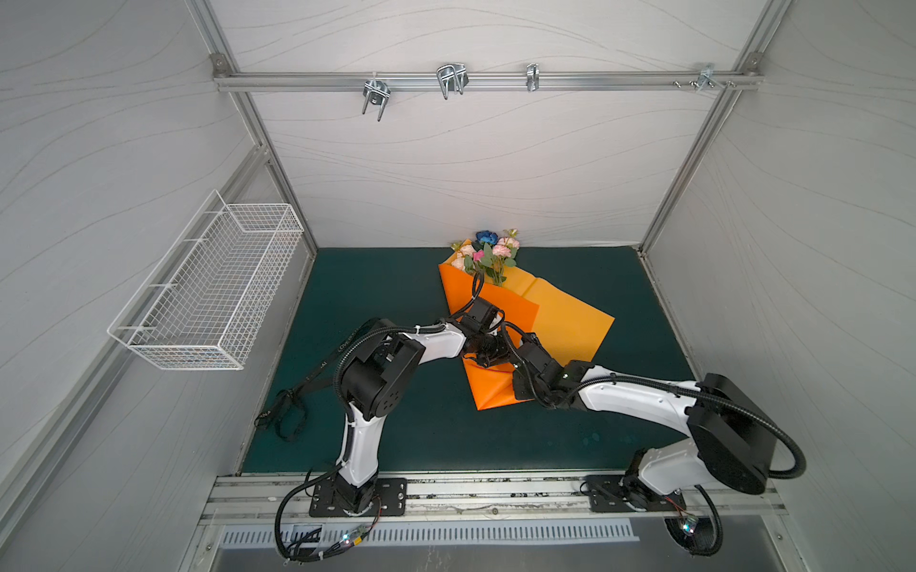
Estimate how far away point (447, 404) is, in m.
0.89
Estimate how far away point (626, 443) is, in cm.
83.6
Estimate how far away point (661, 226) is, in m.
1.17
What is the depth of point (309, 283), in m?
1.16
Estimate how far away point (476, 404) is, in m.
0.88
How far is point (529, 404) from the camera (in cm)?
87.8
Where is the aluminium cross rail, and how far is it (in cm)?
(235, 81), 80.2 cm
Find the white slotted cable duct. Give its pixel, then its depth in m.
(402, 532), 0.713 m
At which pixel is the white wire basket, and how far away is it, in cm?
(205, 304), 69.6 cm
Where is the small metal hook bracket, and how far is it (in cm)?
(532, 82), 79.8 cm
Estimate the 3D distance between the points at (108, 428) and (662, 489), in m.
0.93
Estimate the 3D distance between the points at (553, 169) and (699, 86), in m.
0.38
